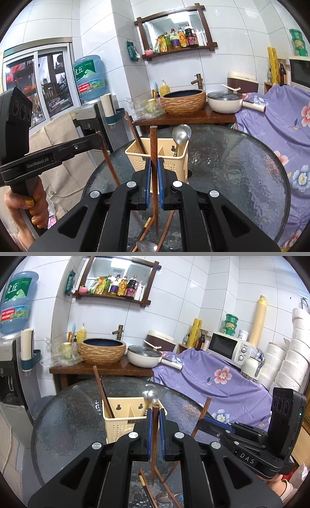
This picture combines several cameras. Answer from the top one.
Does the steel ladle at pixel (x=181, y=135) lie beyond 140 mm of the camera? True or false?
true
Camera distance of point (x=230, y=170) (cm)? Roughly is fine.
32 cm
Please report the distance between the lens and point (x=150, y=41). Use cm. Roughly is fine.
102 cm
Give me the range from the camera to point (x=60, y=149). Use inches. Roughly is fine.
4 in
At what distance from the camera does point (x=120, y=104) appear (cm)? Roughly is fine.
102 cm
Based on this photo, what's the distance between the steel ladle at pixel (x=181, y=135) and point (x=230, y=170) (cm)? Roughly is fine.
23 cm
